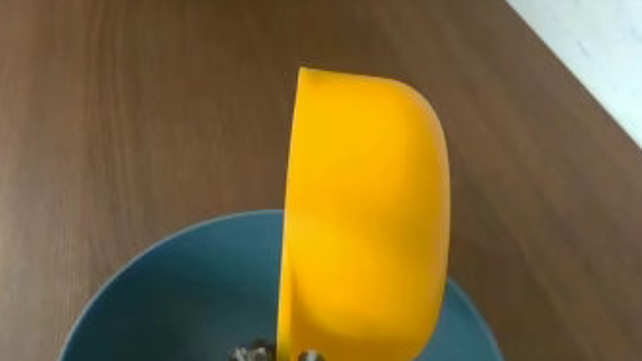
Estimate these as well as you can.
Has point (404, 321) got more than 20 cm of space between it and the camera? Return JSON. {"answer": false}
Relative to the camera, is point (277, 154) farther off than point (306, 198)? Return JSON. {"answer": true}
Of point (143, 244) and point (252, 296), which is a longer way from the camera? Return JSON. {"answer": "point (143, 244)"}
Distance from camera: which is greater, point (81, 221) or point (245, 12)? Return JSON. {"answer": "point (245, 12)"}
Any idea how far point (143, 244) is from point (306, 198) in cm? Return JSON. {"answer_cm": 31.0}
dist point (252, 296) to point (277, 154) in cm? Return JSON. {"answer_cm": 17.7}
